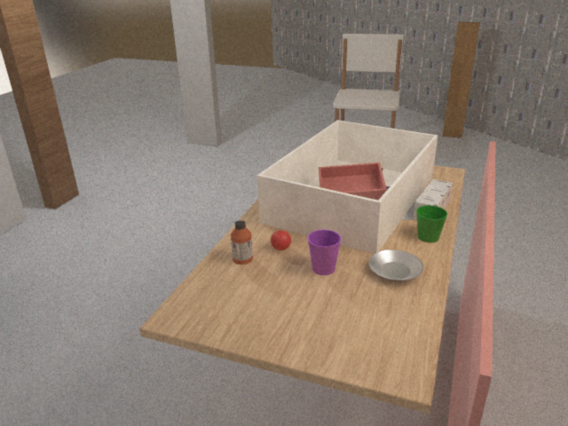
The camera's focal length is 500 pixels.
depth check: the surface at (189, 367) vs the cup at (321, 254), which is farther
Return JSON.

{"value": "surface at (189, 367)"}

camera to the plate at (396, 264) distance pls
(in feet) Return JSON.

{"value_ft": 4.6}

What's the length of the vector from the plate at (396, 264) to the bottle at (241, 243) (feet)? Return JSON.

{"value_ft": 1.4}

